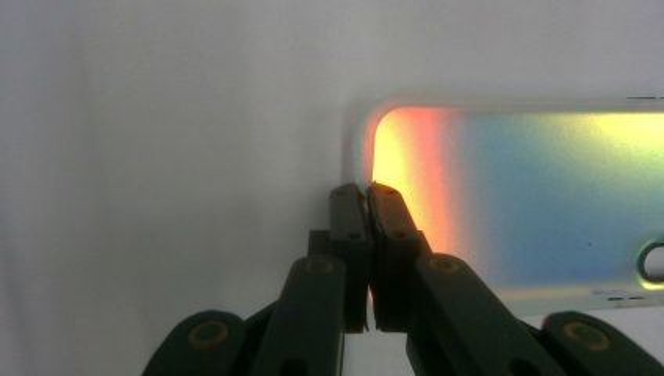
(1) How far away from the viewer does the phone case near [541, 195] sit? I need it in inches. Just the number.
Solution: 4.2
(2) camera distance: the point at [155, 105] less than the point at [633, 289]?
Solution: Yes
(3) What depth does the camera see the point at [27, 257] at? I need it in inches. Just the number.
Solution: 4.1
